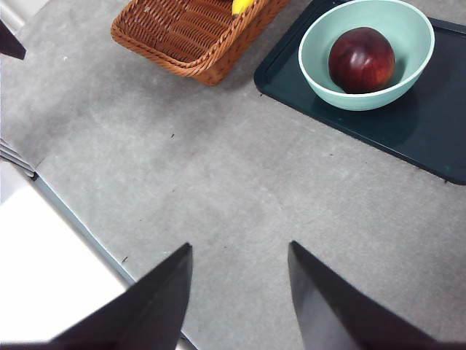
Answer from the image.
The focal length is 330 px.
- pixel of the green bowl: (314, 71)
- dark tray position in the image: (429, 124)
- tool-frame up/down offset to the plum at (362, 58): up by 2.4 inches
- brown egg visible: no
